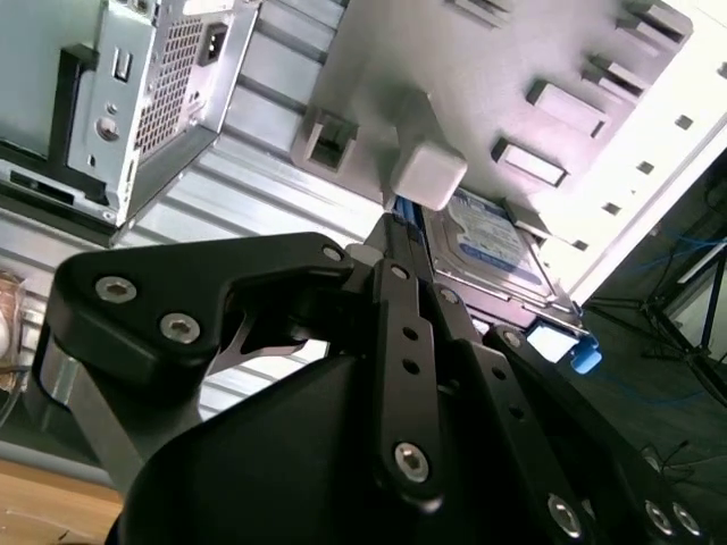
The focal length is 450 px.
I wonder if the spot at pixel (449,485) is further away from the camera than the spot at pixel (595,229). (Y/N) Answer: N
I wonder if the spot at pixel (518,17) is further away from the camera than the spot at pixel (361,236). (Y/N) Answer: N
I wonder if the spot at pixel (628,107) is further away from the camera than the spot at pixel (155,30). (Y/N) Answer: Y
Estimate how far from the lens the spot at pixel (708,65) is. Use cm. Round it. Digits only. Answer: 31
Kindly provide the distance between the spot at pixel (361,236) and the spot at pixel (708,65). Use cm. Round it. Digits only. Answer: 28
